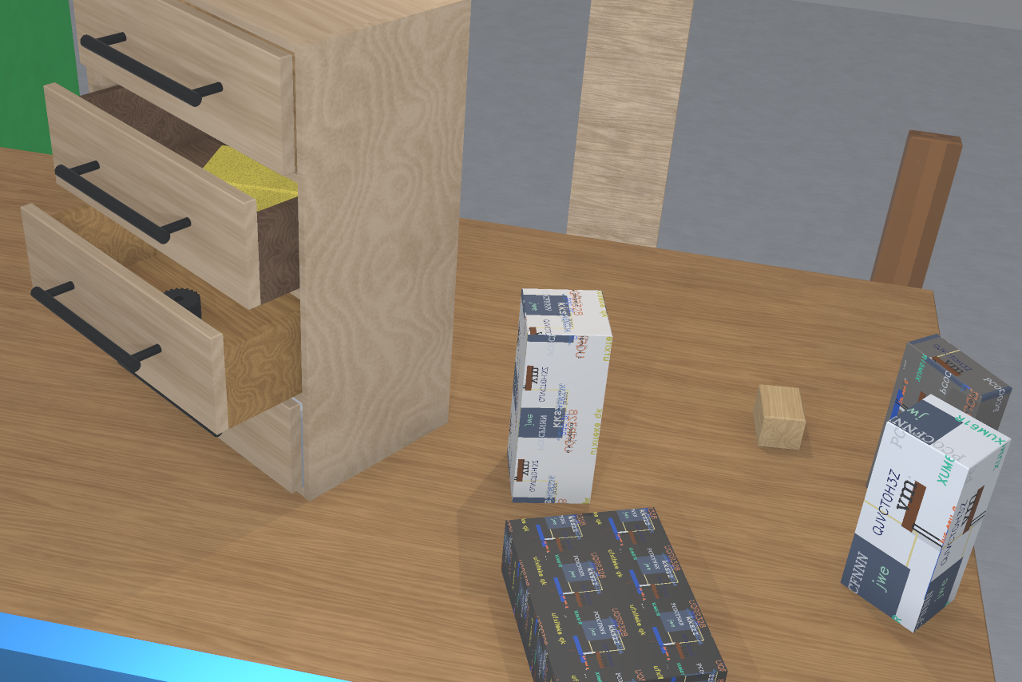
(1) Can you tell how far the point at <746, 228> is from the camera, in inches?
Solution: Around 145.5in
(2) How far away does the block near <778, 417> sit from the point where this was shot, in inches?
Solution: Around 51.5in
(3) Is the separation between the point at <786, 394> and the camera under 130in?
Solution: Yes
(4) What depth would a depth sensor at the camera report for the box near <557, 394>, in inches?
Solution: Around 45.8in
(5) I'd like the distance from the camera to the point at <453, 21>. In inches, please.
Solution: Around 42.5in
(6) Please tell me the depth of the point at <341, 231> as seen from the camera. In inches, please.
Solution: Around 42.8in
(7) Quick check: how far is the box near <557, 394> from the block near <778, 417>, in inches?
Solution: Around 10.7in
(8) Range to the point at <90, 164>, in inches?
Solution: Around 44.9in
